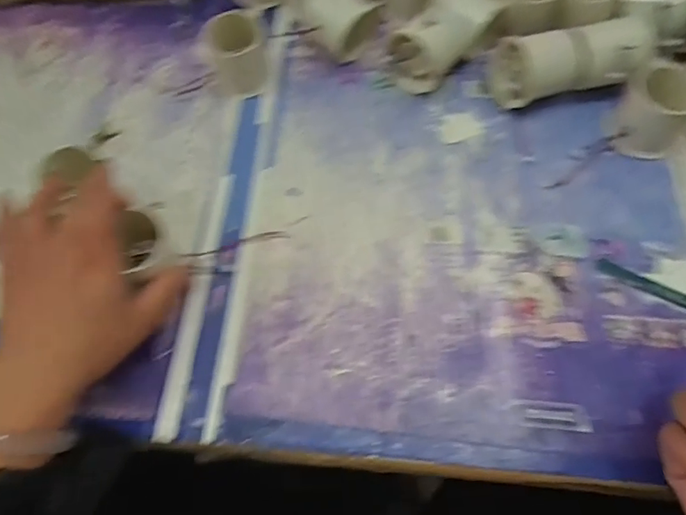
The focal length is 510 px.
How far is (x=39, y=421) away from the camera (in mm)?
264

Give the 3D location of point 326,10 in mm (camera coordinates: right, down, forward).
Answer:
(-15, -214, 433)

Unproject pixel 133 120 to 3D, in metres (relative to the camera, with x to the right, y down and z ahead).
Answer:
(-0.188, -0.123, 0.445)

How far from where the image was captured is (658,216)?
40.2cm

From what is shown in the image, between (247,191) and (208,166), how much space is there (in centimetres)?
4.3

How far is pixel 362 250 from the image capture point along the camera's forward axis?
0.389 meters

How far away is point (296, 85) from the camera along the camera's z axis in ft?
1.496

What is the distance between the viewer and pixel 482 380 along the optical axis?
342 mm

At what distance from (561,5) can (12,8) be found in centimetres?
55.6

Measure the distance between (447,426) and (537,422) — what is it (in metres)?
0.056

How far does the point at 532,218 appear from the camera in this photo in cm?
40.1

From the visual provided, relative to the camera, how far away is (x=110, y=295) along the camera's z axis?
0.306 meters

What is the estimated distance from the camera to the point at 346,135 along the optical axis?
1.439 ft

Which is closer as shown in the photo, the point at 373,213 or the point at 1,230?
the point at 1,230

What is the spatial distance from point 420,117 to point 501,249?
0.141 metres

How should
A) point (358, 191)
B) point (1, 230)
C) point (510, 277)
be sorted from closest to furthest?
point (1, 230), point (510, 277), point (358, 191)

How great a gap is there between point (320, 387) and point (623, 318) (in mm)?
218

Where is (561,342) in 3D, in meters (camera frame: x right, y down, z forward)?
(0.151, 0.059, 0.356)

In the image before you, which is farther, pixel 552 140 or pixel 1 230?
pixel 552 140

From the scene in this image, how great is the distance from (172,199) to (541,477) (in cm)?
33.1

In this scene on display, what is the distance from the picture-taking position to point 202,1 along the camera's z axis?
0.512 metres

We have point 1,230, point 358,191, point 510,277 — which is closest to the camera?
point 1,230

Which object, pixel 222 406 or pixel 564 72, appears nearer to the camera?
pixel 222 406
